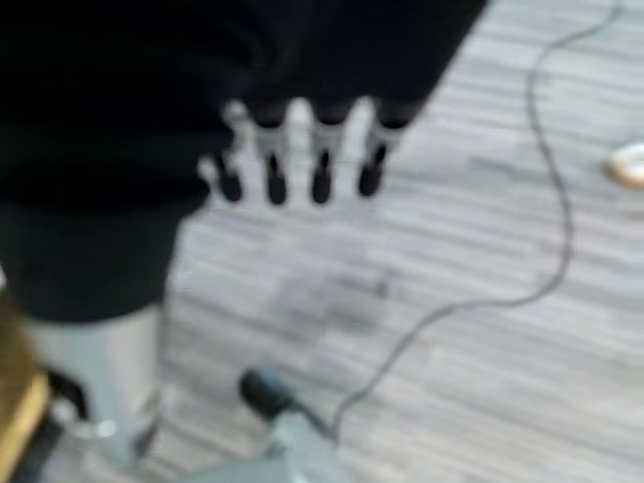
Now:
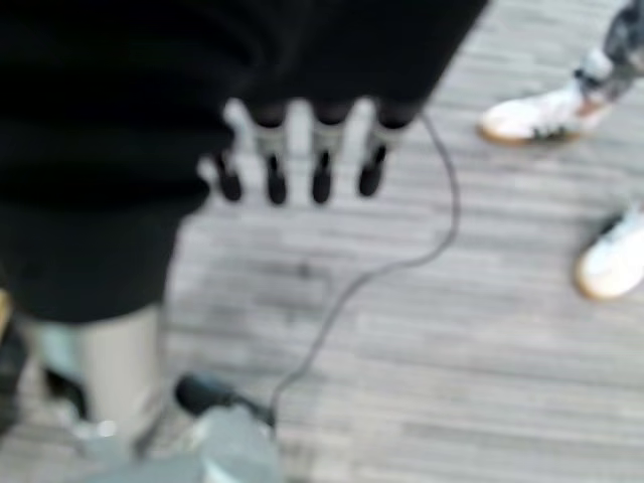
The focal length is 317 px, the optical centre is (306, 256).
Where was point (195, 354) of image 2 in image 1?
[263, 350]
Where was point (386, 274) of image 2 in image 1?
[473, 310]
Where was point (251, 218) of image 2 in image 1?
[335, 227]
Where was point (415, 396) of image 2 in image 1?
[485, 451]
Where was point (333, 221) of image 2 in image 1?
[419, 243]
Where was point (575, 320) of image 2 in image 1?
out of view
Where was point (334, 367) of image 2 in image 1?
[399, 397]
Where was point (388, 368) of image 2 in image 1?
[460, 413]
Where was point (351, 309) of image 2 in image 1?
[427, 340]
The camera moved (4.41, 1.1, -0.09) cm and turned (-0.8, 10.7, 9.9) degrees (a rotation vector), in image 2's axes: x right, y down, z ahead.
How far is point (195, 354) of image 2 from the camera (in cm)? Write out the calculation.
Same point in image 1: (263, 350)
Lens distortion: small
Corrected for the turn = (263, 350) rotated by (0.8, -10.7, -9.9) degrees = (218, 360)
Parallax in x = 218 - 195 = 23 px
Pixels from centre = 218 - 306 = -88 px
Depth = (focal length · move right - pixels from centre · move ahead) / parallax = (317 · 4.41 - (-88) · (-0.09)) / 23 = (1397.97 - 7.92) / 23 = 1390.05 / 23 = 60.4 cm
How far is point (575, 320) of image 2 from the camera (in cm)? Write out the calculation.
Same point in image 1: out of view, so can't triangulate
Depth ≈ 61.2 cm
